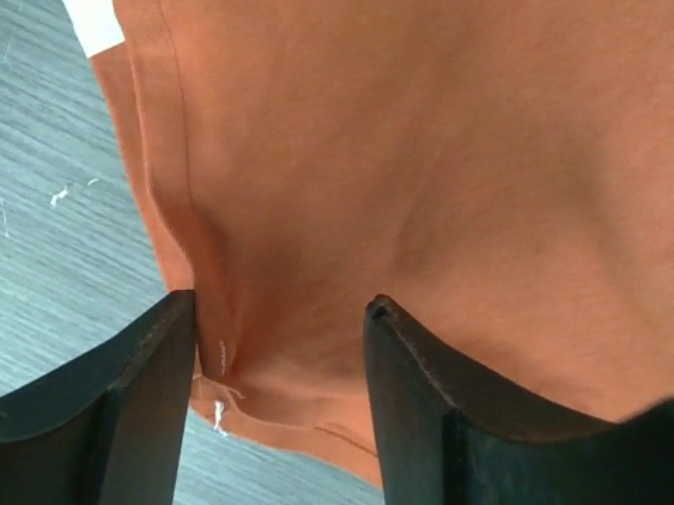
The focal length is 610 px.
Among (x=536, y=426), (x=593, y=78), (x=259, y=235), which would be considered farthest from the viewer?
(x=259, y=235)

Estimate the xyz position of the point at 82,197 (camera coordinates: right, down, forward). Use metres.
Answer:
(-0.071, -0.015, 0.164)

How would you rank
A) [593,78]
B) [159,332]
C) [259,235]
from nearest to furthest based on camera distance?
[159,332] < [593,78] < [259,235]

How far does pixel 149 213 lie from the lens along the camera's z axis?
0.527 ft

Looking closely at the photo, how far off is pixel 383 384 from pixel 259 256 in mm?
52

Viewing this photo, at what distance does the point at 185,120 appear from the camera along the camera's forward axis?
0.146 meters

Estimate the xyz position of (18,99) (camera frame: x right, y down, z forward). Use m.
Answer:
(-0.084, -0.041, 0.153)

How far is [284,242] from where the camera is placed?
0.155 m

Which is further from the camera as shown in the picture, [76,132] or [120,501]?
[76,132]

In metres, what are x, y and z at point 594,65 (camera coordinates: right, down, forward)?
(0.055, -0.040, 0.133)

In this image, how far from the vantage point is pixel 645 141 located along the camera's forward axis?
13.9 cm

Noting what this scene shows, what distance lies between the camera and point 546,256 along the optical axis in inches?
6.03

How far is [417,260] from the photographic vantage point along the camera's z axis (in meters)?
0.156

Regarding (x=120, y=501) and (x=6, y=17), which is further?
(x=6, y=17)

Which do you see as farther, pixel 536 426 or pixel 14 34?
pixel 14 34

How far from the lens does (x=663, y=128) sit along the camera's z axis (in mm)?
137

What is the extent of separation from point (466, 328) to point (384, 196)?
0.043 m

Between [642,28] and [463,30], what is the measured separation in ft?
0.118

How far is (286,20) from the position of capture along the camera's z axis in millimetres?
133

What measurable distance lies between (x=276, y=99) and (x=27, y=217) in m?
0.084

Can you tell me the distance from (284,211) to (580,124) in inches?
2.78

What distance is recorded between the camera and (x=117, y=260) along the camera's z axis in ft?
0.563
